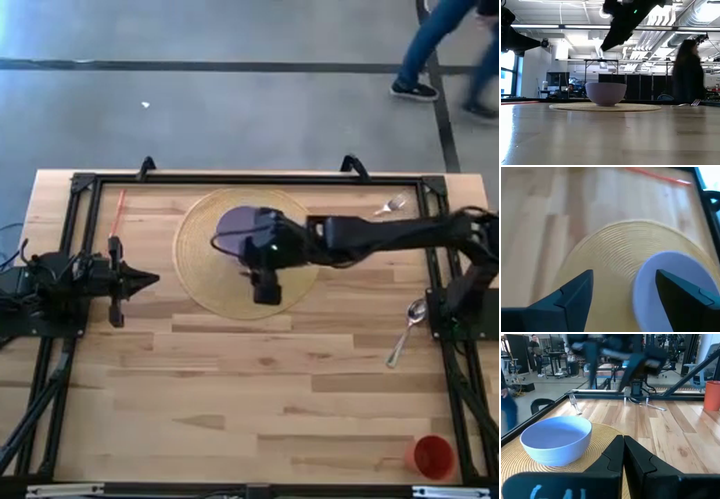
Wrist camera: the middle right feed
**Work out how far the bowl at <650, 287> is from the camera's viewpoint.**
257 millimetres.

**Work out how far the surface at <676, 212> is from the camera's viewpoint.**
382 millimetres.

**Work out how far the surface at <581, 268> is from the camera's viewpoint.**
269 millimetres.

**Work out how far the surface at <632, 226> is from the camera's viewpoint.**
330 millimetres.

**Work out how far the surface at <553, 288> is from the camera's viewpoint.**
246 millimetres.

